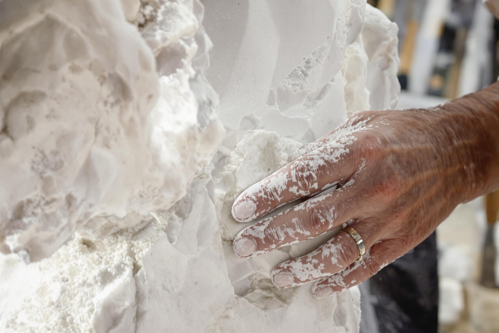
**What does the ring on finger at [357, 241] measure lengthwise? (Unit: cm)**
2.1 cm

